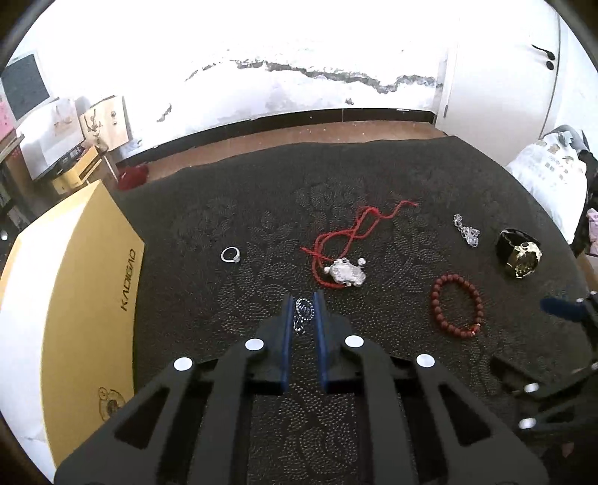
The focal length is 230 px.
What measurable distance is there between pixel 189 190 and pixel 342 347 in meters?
0.31

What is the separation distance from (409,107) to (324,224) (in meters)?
1.73

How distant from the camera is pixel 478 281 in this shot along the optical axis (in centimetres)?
18.8

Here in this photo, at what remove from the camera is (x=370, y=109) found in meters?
1.38

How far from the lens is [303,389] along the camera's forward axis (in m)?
0.15

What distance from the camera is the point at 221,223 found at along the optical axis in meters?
0.26

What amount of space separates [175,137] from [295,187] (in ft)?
4.63

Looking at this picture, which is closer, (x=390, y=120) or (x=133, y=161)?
(x=133, y=161)

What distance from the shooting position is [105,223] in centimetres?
16.3

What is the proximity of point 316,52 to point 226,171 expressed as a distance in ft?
4.17

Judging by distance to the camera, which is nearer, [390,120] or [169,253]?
[169,253]

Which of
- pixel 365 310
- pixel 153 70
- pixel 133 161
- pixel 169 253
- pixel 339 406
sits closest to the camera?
pixel 339 406

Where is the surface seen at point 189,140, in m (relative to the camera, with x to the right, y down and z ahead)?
(-0.734, -0.675, 1.297)

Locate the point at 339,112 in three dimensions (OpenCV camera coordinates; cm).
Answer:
(27.5, -88.5, 137.2)

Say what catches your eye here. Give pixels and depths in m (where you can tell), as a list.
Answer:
- dark patterned cloth [262, 194]: 0.286 m
- silver ring [230, 254]
- silver pendant [344, 274]: 0.194 m
- red bead bracelet [457, 305]
- white bag [549, 175]

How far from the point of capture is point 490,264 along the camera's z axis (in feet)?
0.65

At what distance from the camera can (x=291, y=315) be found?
0.10 metres

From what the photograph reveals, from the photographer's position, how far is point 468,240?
0.22m
